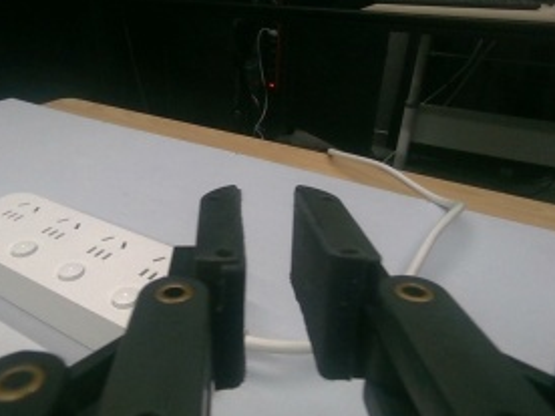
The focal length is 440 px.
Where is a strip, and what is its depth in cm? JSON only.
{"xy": [55, 260], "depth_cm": 26.7}
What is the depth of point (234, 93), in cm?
175.1
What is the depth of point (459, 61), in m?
1.826
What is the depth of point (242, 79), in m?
2.039
